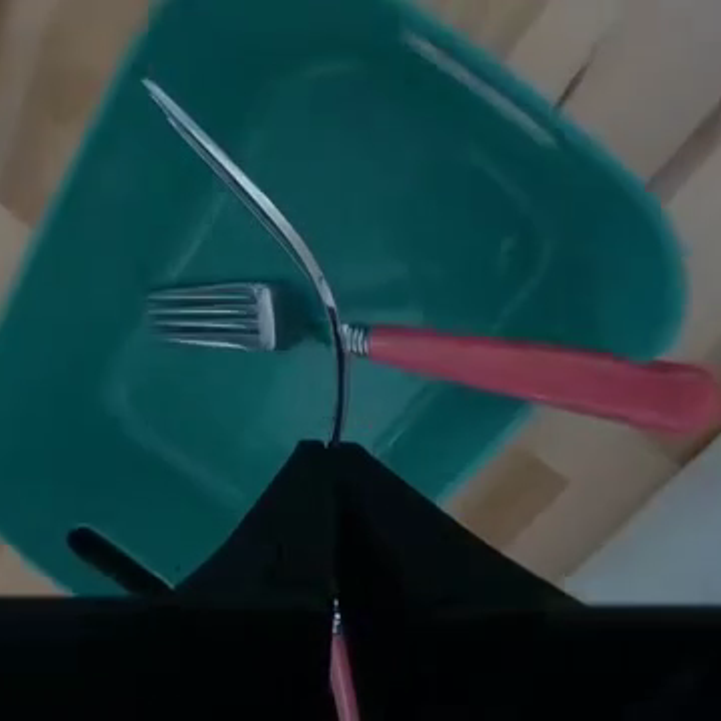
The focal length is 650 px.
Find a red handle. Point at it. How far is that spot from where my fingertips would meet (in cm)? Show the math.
Where the fingertips would meet: pixel (340, 480), depth ≈ 11.0 cm
Red handle: pixel (661, 393), depth ≈ 16.0 cm
Forward = object depth - fingertip depth = 16.0 - 11.0 = 5.0 cm
Right of the fingertips ≈ 8.5 cm
Down from the fingertips ≈ -1.2 cm
Total distance = √(forward² + right² + down²) = √(5.0² + 8.5² + (-1.2)²) = 9.9 cm
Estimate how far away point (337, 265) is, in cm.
23.9
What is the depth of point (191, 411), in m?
0.277
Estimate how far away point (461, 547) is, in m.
0.069
